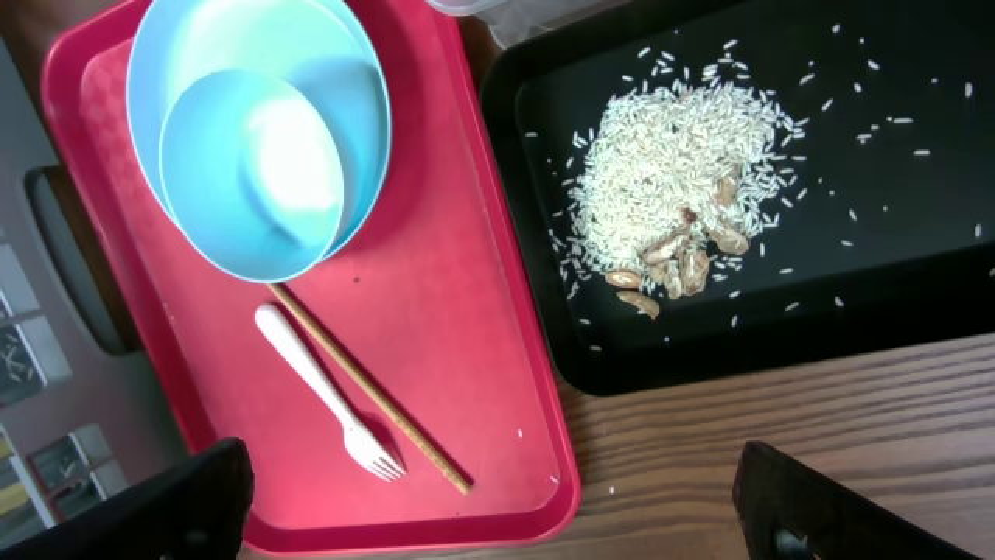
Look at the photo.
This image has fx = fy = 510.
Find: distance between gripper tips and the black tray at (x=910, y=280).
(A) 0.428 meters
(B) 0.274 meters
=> B
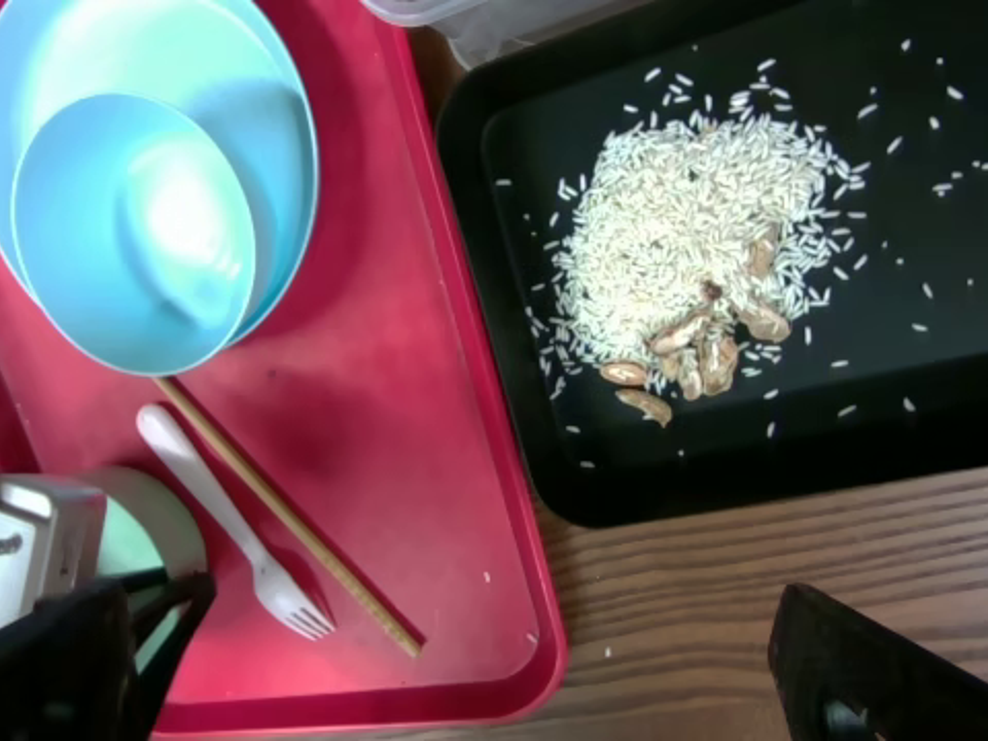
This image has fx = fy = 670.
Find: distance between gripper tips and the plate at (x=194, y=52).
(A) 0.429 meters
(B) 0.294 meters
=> B
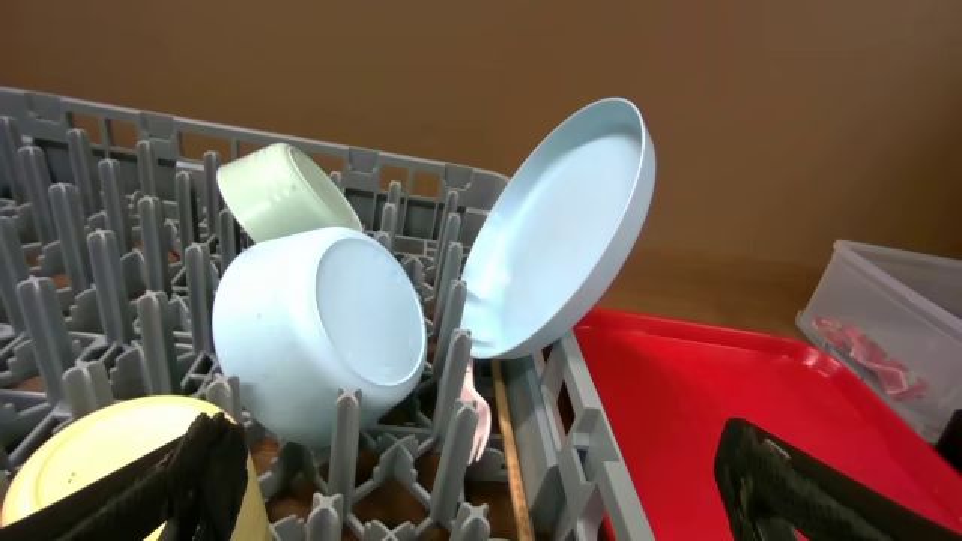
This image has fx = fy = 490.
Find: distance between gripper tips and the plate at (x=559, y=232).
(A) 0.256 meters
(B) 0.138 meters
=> A
